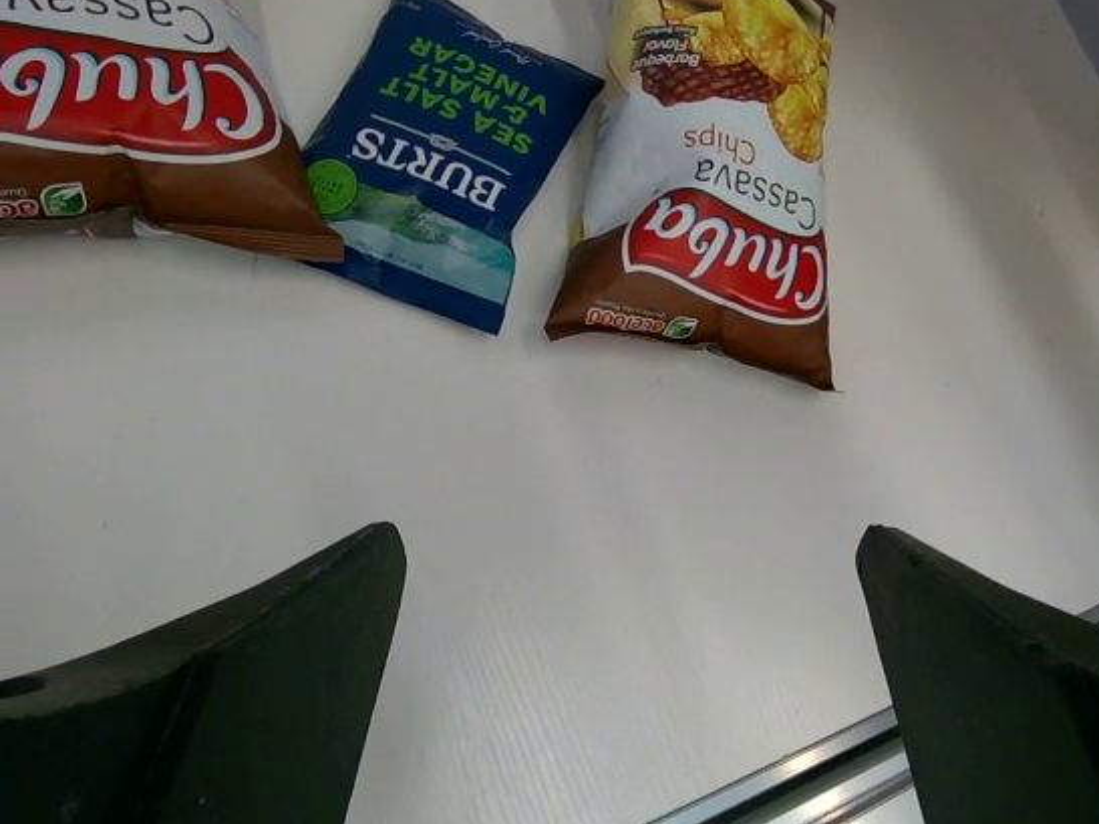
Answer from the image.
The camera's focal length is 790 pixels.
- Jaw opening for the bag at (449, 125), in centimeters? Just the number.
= 11
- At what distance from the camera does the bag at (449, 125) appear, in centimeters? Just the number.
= 42
